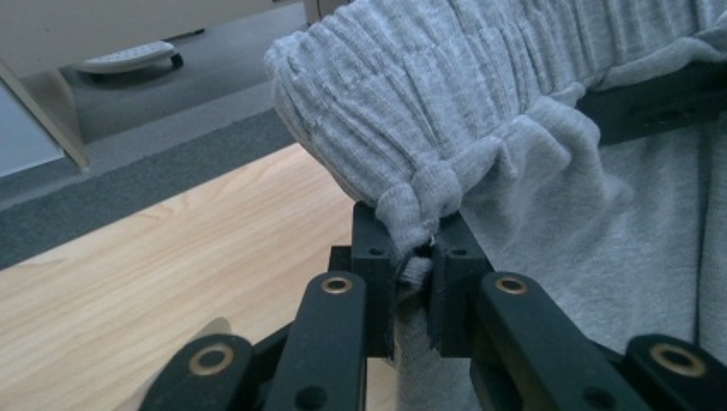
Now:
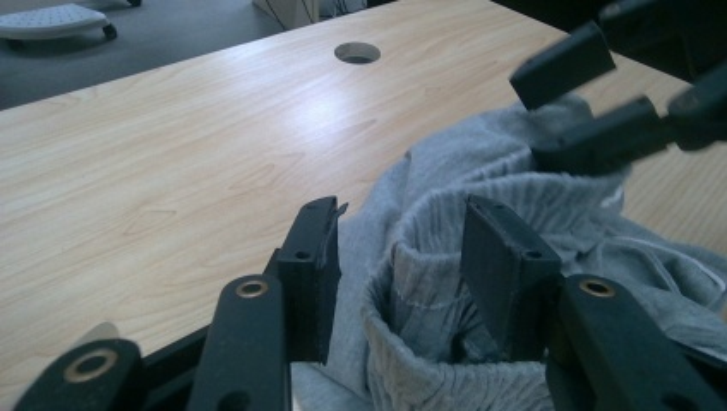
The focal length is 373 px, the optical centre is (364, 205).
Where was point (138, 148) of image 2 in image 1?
[232, 278]
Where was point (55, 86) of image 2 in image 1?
[130, 117]
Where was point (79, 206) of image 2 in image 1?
hidden
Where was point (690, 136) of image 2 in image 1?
moved
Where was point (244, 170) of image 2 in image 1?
hidden
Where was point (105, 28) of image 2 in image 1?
[173, 57]
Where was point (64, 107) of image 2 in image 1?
[158, 221]
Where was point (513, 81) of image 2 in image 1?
moved
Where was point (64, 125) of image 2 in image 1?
[159, 247]
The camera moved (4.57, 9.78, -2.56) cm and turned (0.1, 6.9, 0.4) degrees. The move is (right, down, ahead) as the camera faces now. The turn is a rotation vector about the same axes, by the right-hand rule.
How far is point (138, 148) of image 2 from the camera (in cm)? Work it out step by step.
In image 1: (232, 278)
Lens distortion: small
Corrected for the turn = (232, 278) rotated by (-0.1, -6.9, -0.4) degrees = (179, 284)
Disparity in y = 284 − 148 = 136 px
Pixels from centre = 284 − 205 = 79 px
Depth = (focal length × move down − pixels from centre × move ahead) / disparity = (373 × 9.78 − 79 × (-2.56)) / 136 = (3647.94 − (-202.24)) / 136 = 3850.18 / 136 = 28.3 cm
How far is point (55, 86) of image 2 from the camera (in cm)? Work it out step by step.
In image 1: (130, 117)
Lens distortion: small
Corrected for the turn = (130, 117) rotated by (-0.1, -6.9, -0.4) degrees = (61, 112)
Disparity in y = 112 − 86 = 26 px
Pixels from centre = 112 − 205 = -93 px
Depth = (focal length × move down − pixels from centre × move ahead) / disparity = (373 × 9.78 − (-93) × (-2.56)) / 26 = (3647.94 − 238.08) / 26 = 3409.86 / 26 = 131.1 cm
